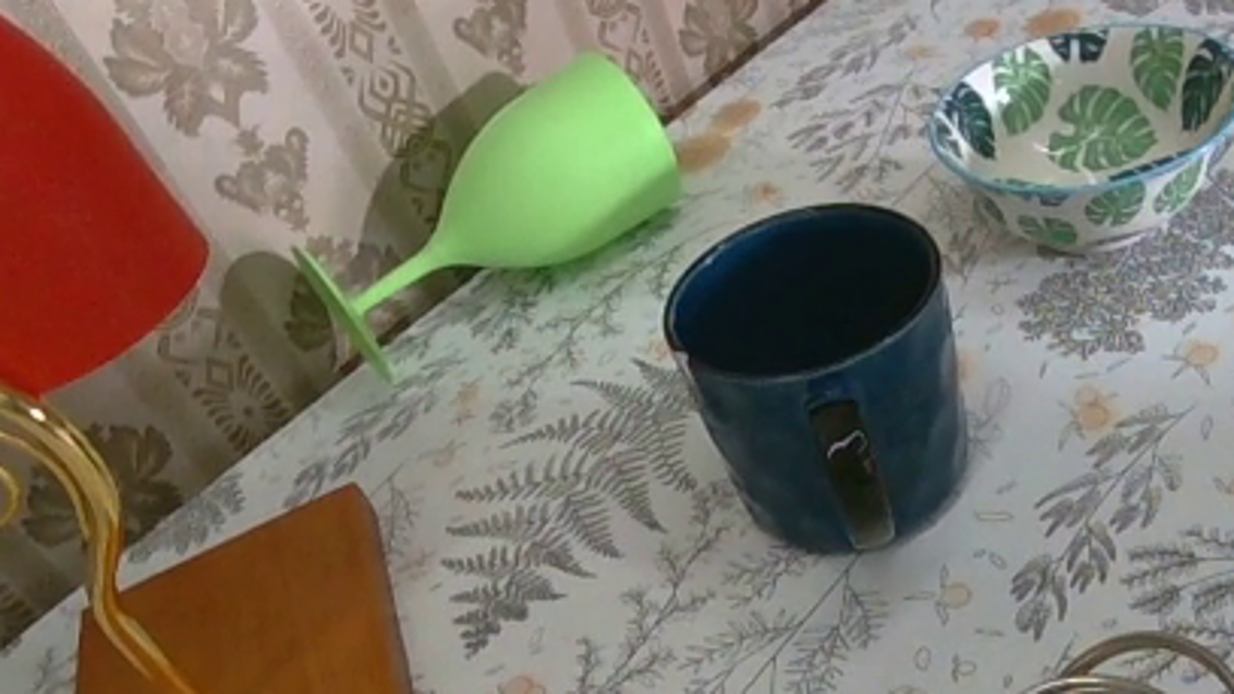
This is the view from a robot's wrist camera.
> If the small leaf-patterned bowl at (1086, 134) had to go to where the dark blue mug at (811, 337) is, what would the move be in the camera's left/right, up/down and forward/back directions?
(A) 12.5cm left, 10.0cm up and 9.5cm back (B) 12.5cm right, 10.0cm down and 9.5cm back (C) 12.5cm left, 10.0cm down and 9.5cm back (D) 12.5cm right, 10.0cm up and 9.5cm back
C
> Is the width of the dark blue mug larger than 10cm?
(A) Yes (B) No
B
